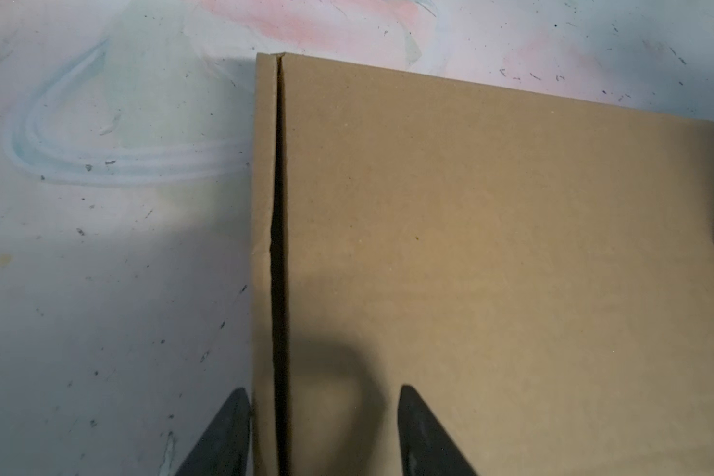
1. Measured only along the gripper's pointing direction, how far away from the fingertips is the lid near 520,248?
About 5.5 centimetres, forward only.
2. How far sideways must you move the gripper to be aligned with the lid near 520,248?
Close to 8.6 centimetres right.
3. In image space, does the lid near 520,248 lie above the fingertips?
Yes.
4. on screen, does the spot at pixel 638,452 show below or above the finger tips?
In the shot, the spot at pixel 638,452 is below the finger tips.
